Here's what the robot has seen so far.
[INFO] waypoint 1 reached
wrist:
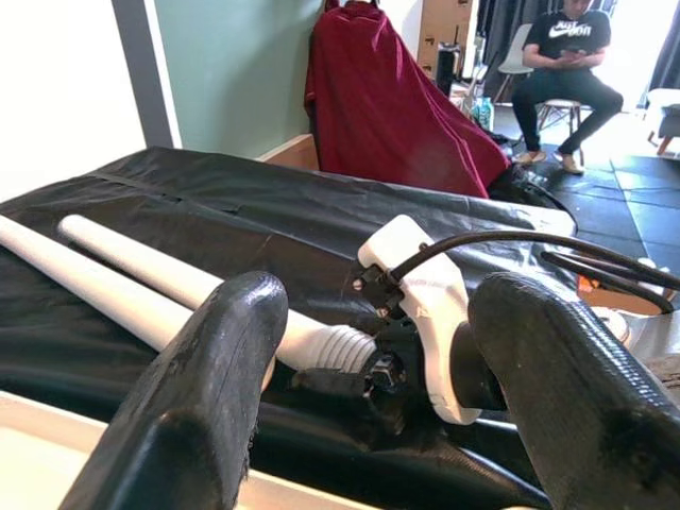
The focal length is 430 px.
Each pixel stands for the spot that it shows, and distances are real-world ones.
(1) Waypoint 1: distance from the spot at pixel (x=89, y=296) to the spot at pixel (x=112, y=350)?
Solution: Looks like 2.7 inches.
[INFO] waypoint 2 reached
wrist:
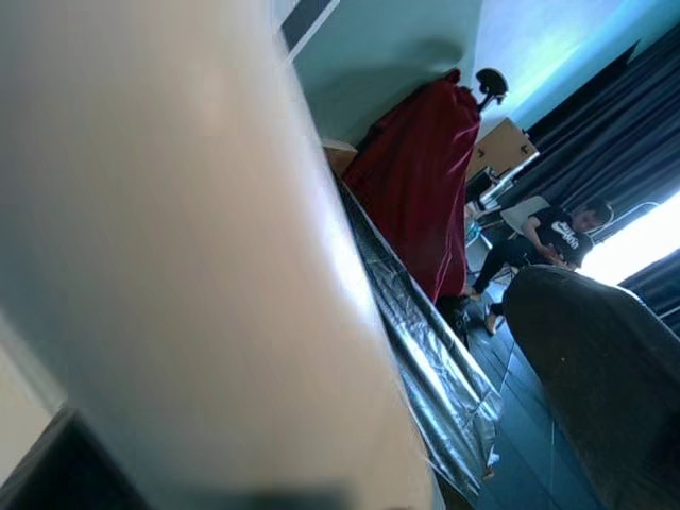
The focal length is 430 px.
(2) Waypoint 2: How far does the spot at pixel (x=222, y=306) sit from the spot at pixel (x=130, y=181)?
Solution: About 0.8 inches, straight-line.
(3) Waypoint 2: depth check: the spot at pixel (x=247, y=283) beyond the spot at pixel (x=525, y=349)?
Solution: Nope
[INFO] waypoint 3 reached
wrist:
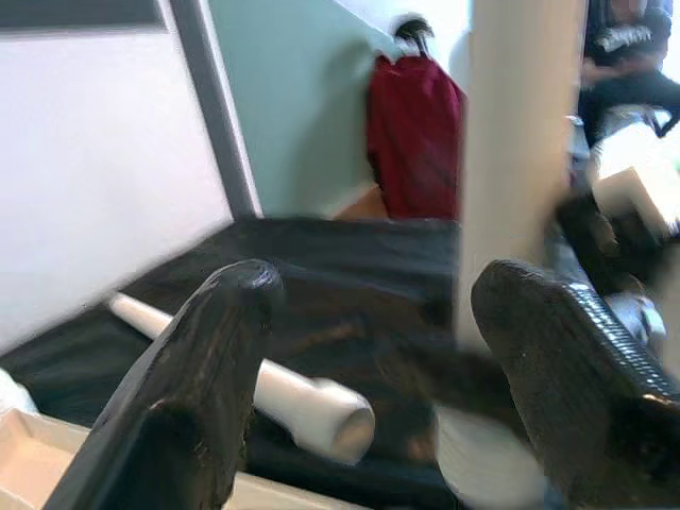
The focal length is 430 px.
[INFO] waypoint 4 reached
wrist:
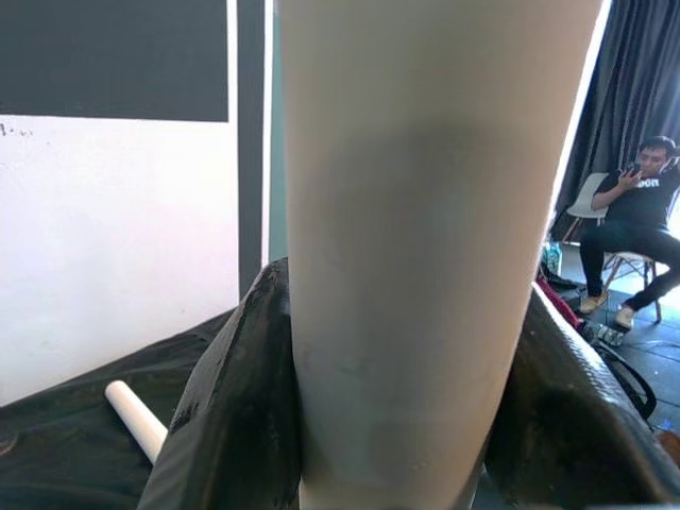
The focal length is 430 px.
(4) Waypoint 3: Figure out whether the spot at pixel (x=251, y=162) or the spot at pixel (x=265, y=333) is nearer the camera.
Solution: Looks like the spot at pixel (x=265, y=333).
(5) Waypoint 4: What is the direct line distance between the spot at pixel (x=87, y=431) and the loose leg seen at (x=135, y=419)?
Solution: I'd say 2.6 inches.
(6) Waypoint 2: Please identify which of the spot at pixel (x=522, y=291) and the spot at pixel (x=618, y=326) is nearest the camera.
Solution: The spot at pixel (x=618, y=326) is closest.
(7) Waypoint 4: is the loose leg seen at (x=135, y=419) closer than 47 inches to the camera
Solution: Yep
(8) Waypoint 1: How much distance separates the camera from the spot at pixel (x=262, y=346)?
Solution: 3.3 inches from the camera.
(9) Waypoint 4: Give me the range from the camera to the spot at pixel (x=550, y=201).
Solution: 2.2 inches, roughly.
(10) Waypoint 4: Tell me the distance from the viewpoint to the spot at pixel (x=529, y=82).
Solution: The depth is 2.1 inches.
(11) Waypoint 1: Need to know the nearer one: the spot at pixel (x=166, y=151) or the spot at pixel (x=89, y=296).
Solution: Should be the spot at pixel (x=89, y=296).
